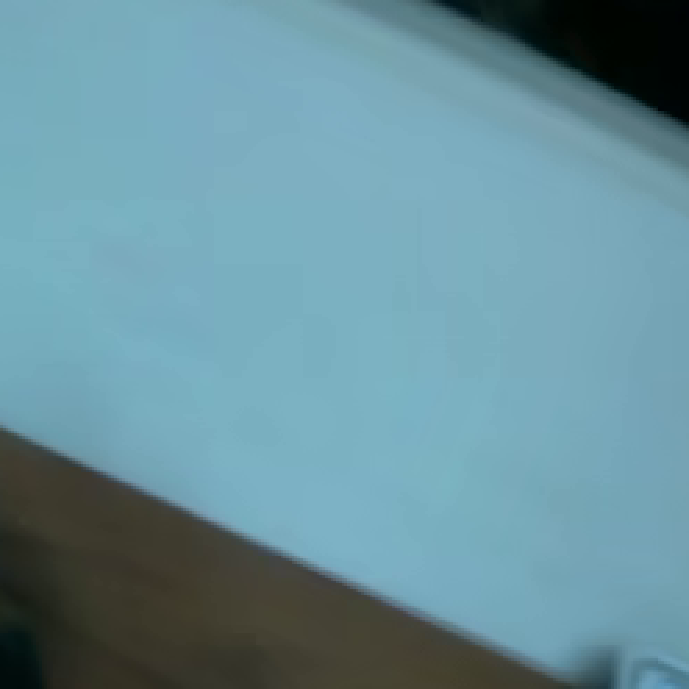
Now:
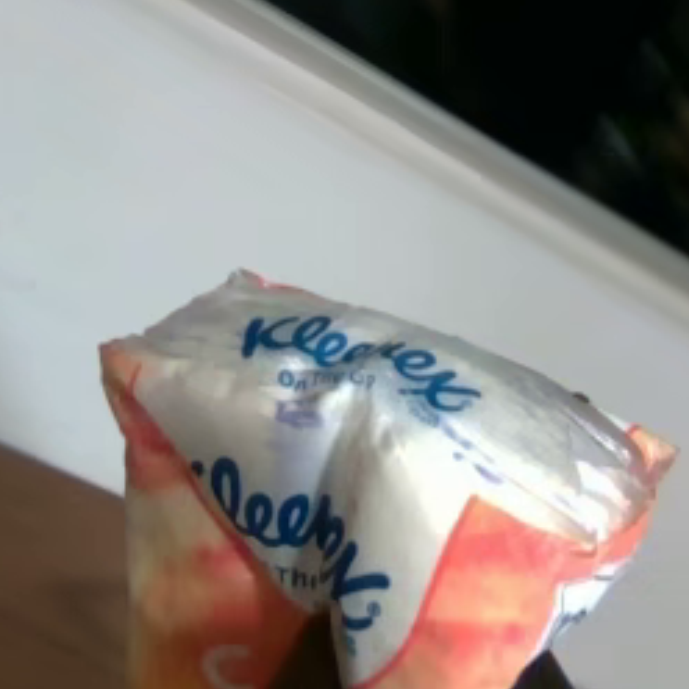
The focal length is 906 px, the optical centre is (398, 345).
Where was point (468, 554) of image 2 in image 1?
moved
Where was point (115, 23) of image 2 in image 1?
[281, 46]
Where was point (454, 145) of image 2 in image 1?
[650, 150]
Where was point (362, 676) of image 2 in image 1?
moved
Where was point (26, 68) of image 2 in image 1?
[194, 102]
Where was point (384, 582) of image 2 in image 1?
moved
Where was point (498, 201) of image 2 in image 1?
out of view
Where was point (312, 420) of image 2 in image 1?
moved
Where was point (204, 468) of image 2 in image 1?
moved
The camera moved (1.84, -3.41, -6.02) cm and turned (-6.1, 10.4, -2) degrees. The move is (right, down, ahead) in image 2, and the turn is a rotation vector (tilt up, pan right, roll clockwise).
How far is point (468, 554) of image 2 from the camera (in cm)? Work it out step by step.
Match in image 1: it moved, so can't triangulate
Depth by eye ≈ 7.7 cm
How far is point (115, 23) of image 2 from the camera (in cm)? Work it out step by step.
Match in image 1: (281, 46)
Lens distortion: small
Corrected for the turn = (281, 46) rotated by (6.1, -10.4, 2) degrees = (112, -88)
Parallax in y = -88 - 23 = -111 px
Pixels from centre = -88 - 345 = -433 px
Depth = (focal length * move down - pixels from centre * move ahead) / parallax = (906 * (-3.41) - (-433) * (-6.02)) / (-111) = (-3089.46 - 2606.66) / (-111) = -5696.12 / (-111) = 51.3 cm
